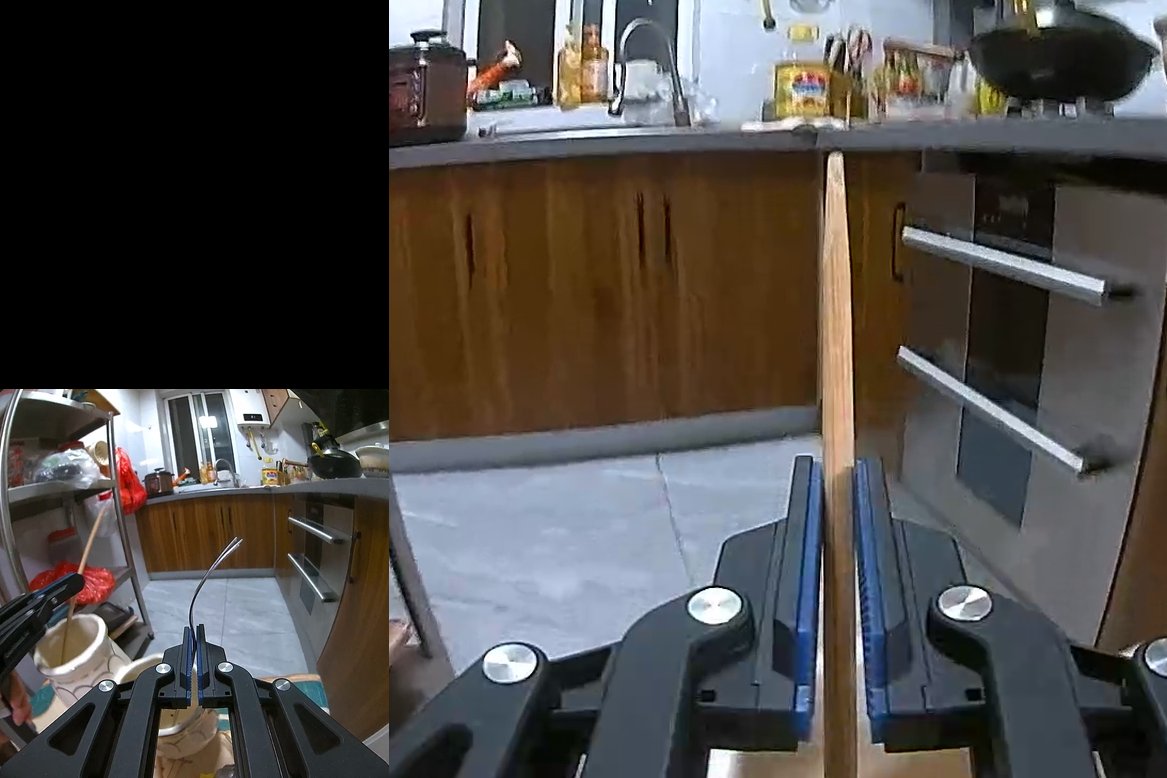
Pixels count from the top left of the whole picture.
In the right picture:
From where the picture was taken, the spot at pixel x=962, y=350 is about 1.01 m away.
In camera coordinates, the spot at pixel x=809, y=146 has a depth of 1.45 m.
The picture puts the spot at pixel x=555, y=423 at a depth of 1.54 m.
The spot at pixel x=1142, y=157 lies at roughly 0.56 m from the camera.
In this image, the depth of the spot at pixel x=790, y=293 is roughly 1.59 m.
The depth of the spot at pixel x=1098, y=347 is 0.70 m.
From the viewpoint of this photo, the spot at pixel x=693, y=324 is 1.55 m away.
